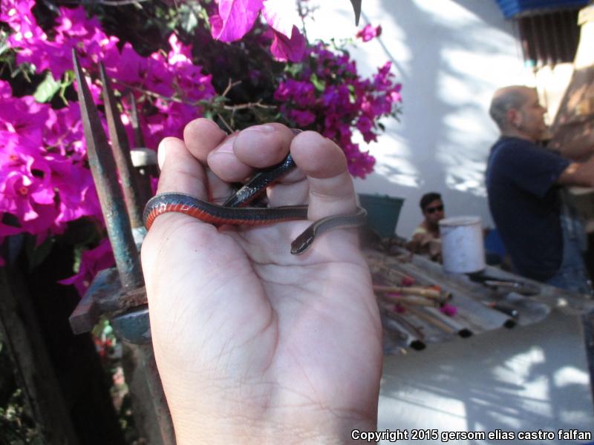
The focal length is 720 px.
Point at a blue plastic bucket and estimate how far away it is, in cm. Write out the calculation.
Pixel: (382, 213)
Endpoints: (370, 194), (393, 235)
Size in the image = sqrt((393 - 370)^2 + (235 - 194)^2) = 47 px
Real size: about 24.0 cm
Distance from the camera = focal length * real size / size in the image = 720 * 24.0 / 47 = 367.7 cm
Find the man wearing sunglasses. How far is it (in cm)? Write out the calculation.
Pixel: (428, 228)
Endpoints: (425, 254), (433, 191)
Size in the image = sqrt((433 - 425)^2 + (254 - 191)^2) = 64 px
Real size: about 37.8 cm
Distance from the camera = focal length * real size / size in the image = 720 * 37.8 / 64 = 425.2 cm
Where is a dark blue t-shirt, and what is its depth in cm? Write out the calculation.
Pixel: (526, 205)
Endpoints: (514, 138), (541, 280)
Size in the image = sqrt((541 - 514)^2 + (280 - 138)^2) = 145 px
Real size: about 64.4 cm
Distance from the camera = focal length * real size / size in the image = 720 * 64.4 / 145 = 319.8 cm
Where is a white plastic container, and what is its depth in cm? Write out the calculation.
Pixel: (462, 245)
Endpoints: (458, 216), (466, 273)
Size in the image = sqrt((466 - 458)^2 + (273 - 216)^2) = 58 px
Real size: about 24.6 cm
Distance from the camera = focal length * real size / size in the image = 720 * 24.6 / 58 = 305.4 cm
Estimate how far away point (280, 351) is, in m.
1.766
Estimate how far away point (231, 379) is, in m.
1.735
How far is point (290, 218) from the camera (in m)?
1.996
